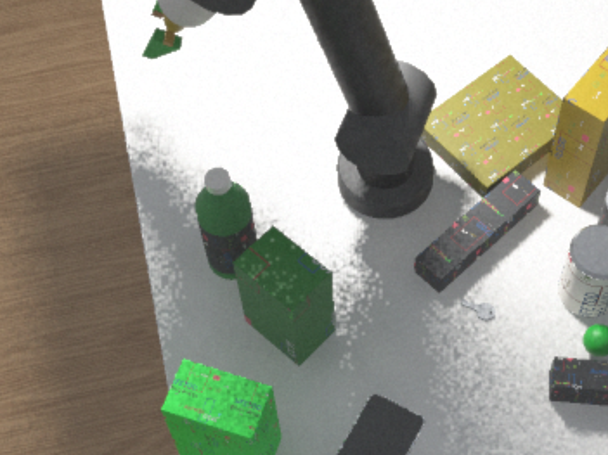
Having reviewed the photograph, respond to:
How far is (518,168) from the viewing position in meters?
1.588

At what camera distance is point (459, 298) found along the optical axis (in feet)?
4.993

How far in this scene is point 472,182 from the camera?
158.9 cm

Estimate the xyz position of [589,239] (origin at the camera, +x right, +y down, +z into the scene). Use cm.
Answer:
(33.6, 1.4, 143.0)

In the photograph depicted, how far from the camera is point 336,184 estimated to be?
63.52 inches

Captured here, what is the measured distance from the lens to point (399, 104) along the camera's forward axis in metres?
1.434

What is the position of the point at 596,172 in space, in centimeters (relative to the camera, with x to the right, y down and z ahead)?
(36.8, -7.0, 153.4)

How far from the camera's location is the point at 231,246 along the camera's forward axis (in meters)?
1.475

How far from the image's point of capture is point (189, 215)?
1.601 m

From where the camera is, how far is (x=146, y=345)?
252.8 centimetres

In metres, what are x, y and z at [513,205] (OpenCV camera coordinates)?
(0.265, -0.028, 1.542)

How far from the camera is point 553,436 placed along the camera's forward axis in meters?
1.426
